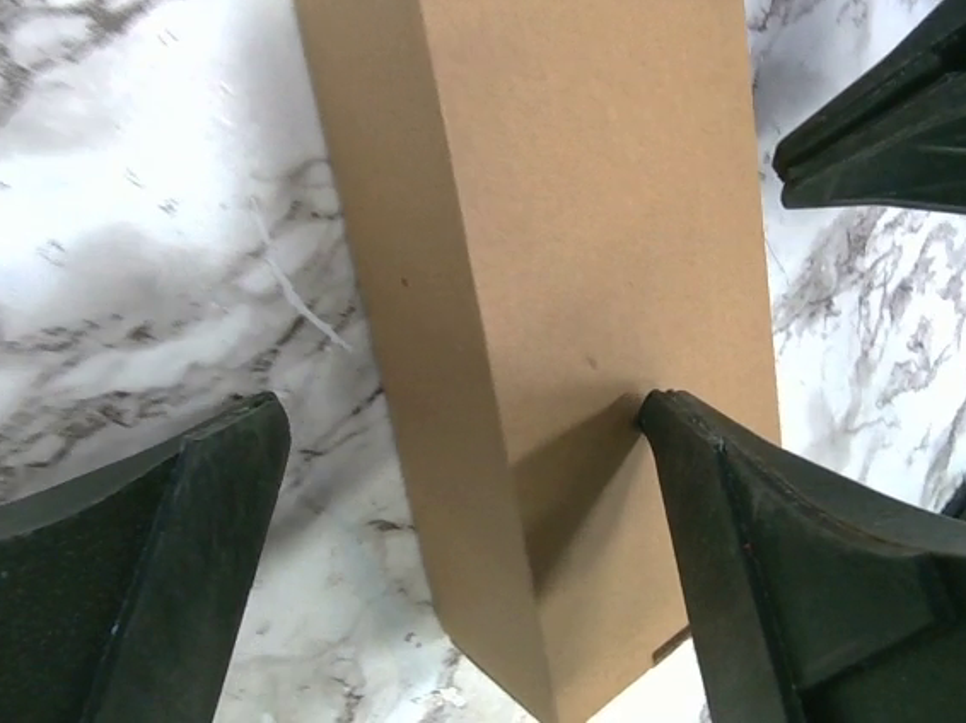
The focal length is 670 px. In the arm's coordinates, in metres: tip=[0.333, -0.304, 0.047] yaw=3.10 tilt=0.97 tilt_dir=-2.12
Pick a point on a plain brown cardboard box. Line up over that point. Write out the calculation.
Plain brown cardboard box: at (531, 70)
Spot straight below the gripper: (468, 405)
Offset right in the image ≈ -0.002 m
Offset up in the image ≈ 0.067 m
Image right, in the arm's axes = (cos(yaw), sin(yaw)) = (cos(3.10), sin(3.10)) = (-0.999, 0.042)
Image up, in the arm's axes = (-sin(yaw), cos(yaw)) = (-0.042, -0.999)
Move = offset right · image right + offset up · image up = -0.002 · (-0.999, 0.042) + 0.067 · (-0.042, -0.999) = (-0.001, -0.067) m
Goal = tip + move = (0.333, -0.304) + (-0.001, -0.067) = (0.332, -0.371) m
Length of the move = √((-0.001)² + (-0.067)²) = 0.067 m
Lined up to begin with (within 0.02 m)? 0.067 ≥ 0.02, so no
